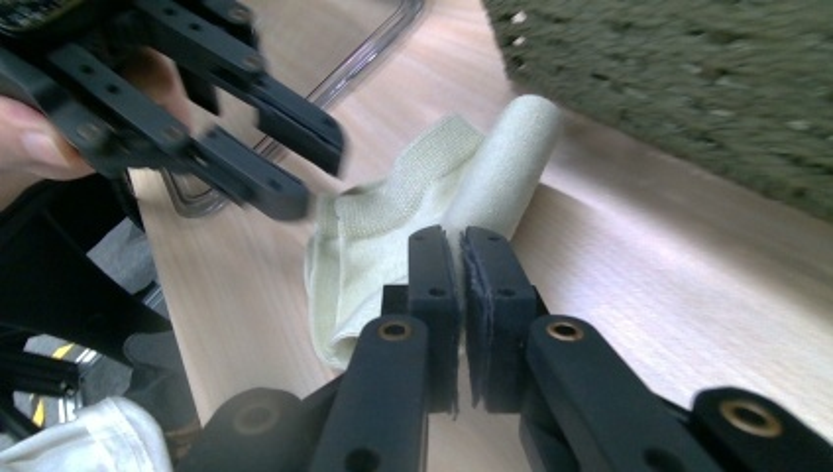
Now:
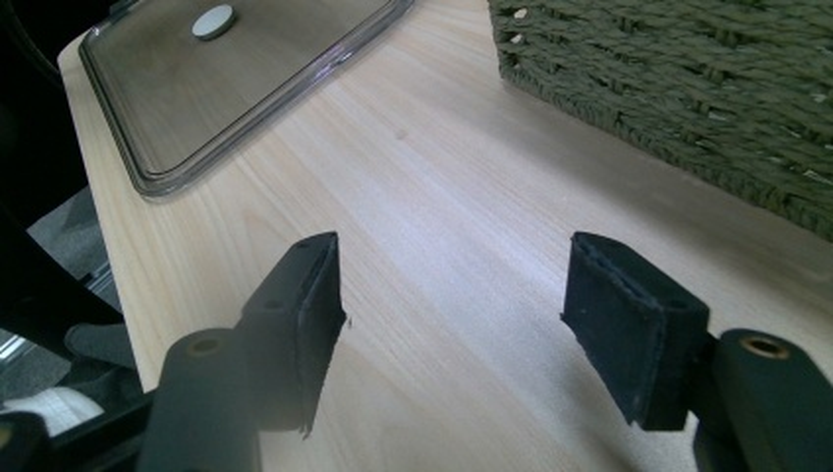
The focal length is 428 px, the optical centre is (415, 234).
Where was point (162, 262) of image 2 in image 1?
[203, 279]
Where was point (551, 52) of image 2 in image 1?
[551, 54]
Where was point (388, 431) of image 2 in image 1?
hidden
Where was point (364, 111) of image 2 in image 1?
[378, 122]
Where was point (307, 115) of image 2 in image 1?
hidden
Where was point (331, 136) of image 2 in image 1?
[348, 150]
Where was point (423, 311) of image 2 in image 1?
hidden
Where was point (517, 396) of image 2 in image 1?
hidden
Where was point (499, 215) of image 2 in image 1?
hidden
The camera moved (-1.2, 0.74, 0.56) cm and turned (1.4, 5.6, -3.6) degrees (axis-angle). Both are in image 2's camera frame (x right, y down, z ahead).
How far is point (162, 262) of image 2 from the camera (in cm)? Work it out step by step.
Same point in image 1: (203, 279)
Lens distortion: small
Corrected for the turn = (203, 279) rotated by (-1.4, -5.6, 3.6) degrees = (144, 277)
Disparity in x = 144 - 162 = -18 px
Pixels from centre = 144 - 415 = -271 px
Depth = (focal length * move right - pixels from centre * move ahead) / disparity = (428 * (-1.2) - (-271) * 0.56) / (-18) = (-513.6 - (-151.76)) / (-18) = -361.84 / (-18) = 20.1 cm
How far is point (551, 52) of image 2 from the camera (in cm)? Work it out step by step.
Same point in image 1: (551, 54)
Lens distortion: small
Corrected for the turn = (551, 54) rotated by (-1.4, -5.6, 3.6) degrees = (515, 78)
Disparity in x = 515 - 551 = -36 px
Pixels from centre = 515 - 415 = 100 px
Depth = (focal length * move right - pixels from centre * move ahead) / disparity = (428 * (-1.2) - 100 * 0.56) / (-36) = (-513.6 - 56) / (-36) = -569.6 / (-36) = 15.8 cm
